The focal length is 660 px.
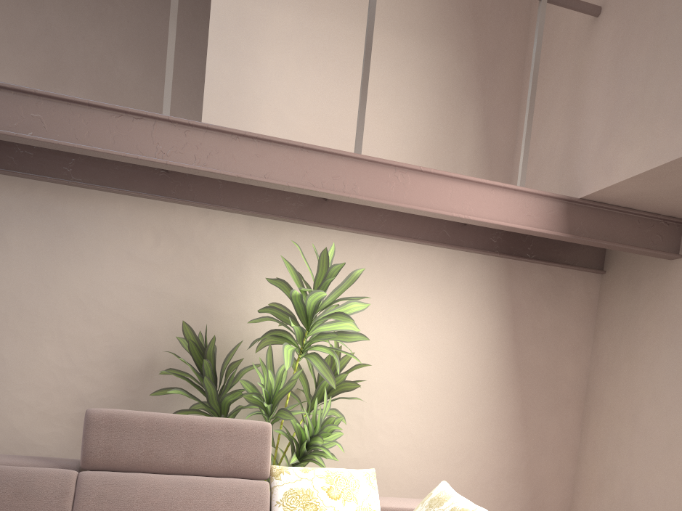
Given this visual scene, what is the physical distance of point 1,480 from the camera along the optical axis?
8.20ft

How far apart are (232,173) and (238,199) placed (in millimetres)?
730

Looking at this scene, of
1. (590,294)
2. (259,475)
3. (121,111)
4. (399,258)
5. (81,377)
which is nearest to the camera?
(259,475)

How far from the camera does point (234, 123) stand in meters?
4.08

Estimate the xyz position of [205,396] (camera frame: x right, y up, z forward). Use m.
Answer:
(-0.71, -0.72, 3.38)

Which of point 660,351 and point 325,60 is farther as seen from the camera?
point 325,60

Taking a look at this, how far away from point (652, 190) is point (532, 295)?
112cm

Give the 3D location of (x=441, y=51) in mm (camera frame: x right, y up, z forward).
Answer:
(615, 1195, 4434)

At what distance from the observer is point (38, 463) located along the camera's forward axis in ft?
8.78

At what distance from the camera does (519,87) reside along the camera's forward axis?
4.53 metres

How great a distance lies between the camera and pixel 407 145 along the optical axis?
4.30m

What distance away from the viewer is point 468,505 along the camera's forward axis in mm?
2370

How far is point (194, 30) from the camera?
19.3 feet

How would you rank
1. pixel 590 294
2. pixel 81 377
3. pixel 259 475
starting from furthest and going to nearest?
pixel 590 294 > pixel 81 377 > pixel 259 475

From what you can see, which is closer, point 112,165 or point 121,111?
point 121,111

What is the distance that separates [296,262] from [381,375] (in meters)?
0.83

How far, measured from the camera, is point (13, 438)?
3.45m

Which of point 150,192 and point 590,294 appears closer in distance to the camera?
point 150,192

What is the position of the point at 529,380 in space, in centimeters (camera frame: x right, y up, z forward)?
(122, -79, 417)

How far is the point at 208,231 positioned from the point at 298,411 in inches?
48.5

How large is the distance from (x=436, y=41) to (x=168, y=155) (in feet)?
6.68

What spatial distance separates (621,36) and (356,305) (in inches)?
71.4

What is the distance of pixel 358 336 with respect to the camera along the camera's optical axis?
3191mm
